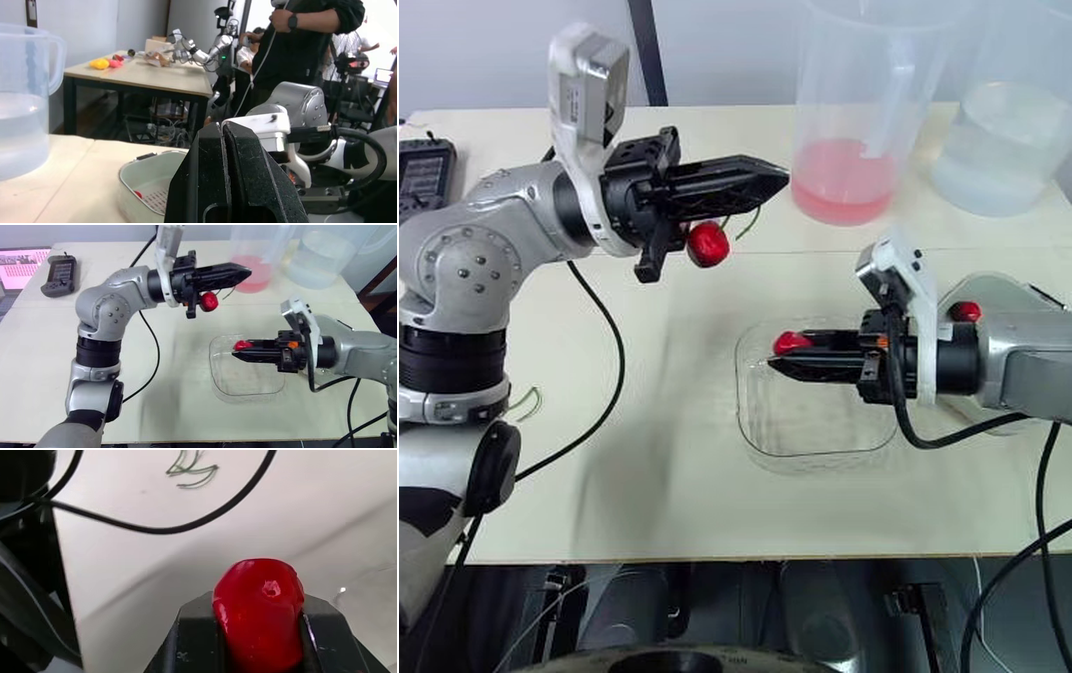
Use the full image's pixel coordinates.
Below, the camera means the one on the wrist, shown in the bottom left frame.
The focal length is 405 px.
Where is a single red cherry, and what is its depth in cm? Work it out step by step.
Location: (259, 613)
Opposite edges: (226, 639), (300, 639)
Span in the image = 300 - 226 = 74 px
Physical span ~ 1.3 cm
Depth = focal length * physical span / span in the image = 405 * 1.3 / 74 = 7.1 cm
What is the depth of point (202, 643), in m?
0.07
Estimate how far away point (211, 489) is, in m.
0.37
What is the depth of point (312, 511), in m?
0.31
